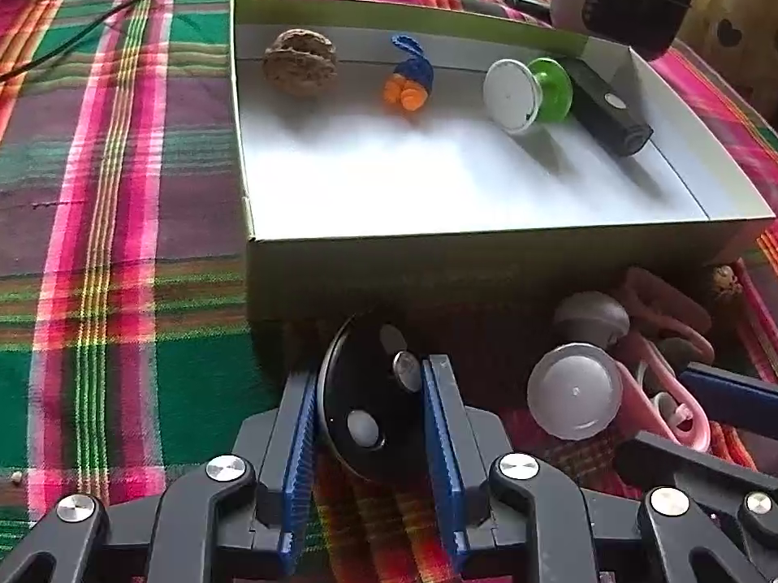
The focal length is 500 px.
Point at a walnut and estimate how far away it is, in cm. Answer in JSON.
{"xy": [298, 64], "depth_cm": 19.3}
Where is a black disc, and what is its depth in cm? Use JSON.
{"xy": [370, 379], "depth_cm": 11.2}
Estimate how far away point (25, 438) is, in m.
0.103
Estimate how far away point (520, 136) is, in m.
0.231
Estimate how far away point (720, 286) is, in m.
0.157
